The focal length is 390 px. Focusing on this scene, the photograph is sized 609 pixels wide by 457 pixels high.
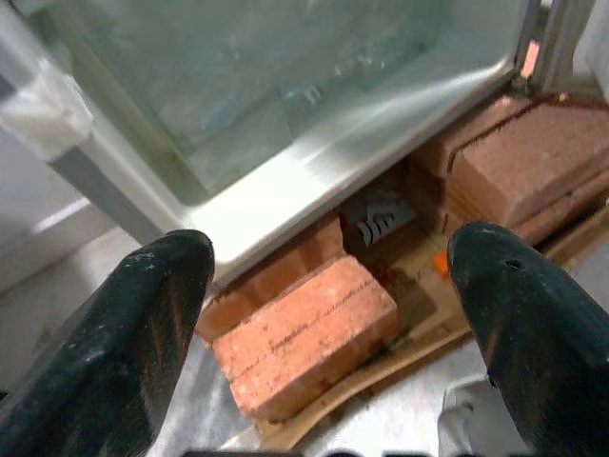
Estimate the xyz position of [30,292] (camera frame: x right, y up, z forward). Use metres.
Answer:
(-0.562, -0.124, 0.789)

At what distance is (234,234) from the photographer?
1.307 feet

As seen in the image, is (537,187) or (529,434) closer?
(529,434)

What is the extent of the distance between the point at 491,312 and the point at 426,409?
1.579 ft

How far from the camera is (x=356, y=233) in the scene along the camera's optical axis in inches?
25.57

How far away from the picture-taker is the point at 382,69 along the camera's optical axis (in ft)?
1.526

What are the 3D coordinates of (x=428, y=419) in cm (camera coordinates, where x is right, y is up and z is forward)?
(15.4, -23.7, 48.9)

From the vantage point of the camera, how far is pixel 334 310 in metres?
0.455

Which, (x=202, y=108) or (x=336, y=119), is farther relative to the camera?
(x=336, y=119)

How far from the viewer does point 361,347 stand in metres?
0.468

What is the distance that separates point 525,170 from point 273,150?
0.280 m

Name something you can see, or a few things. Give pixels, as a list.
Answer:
- clear crisper drawer (284, 86)

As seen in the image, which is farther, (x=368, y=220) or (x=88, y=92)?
(x=368, y=220)

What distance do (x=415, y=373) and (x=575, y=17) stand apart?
0.435m

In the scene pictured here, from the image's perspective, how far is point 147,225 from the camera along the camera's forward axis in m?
0.296

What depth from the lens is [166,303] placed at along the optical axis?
0.071 meters

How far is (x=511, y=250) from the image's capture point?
0.078 meters

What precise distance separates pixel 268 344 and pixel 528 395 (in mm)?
403
